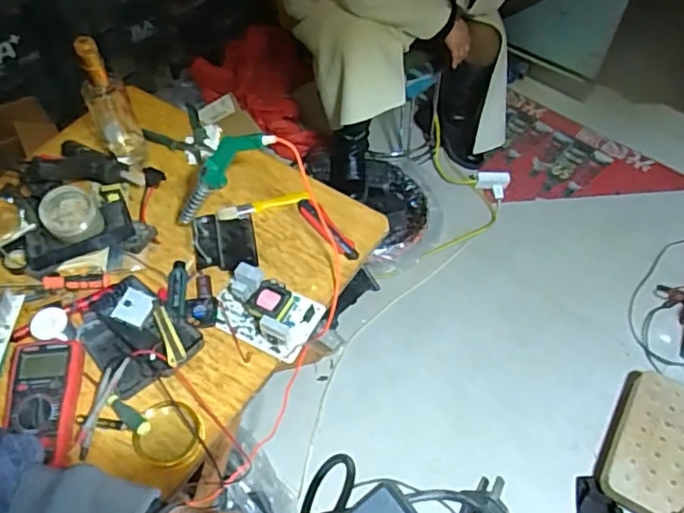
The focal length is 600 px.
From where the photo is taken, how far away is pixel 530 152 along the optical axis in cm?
182.0

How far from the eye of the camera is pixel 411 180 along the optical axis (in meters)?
1.702

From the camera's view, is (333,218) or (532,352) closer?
(333,218)

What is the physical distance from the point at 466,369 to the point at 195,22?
1275mm

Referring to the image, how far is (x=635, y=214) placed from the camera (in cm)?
168.4

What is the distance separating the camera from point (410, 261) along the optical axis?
63.22 inches

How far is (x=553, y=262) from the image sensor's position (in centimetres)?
164.3

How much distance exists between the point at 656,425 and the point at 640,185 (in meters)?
0.747

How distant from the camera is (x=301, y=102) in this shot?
1.946 meters

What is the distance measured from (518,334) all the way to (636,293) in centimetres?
34.1

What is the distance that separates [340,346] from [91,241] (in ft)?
2.285

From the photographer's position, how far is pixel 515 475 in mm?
1333

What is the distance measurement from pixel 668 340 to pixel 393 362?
672 mm

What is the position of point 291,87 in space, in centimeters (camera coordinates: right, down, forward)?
(-16.1, -54.5, 194.4)

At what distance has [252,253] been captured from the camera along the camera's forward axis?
0.999 meters

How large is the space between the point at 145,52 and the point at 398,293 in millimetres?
1083

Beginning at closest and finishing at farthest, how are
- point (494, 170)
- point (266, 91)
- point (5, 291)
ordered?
point (5, 291) < point (494, 170) < point (266, 91)

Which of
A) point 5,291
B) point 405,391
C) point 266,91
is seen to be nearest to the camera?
point 5,291

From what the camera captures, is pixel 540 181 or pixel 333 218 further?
pixel 540 181

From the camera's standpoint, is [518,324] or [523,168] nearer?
[518,324]

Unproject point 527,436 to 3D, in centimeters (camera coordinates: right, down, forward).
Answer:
(42.4, 41.0, 137.6)

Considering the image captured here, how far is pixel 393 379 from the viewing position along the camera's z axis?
1475mm

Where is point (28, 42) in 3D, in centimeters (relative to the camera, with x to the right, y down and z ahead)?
(-77.2, -52.7, 148.4)
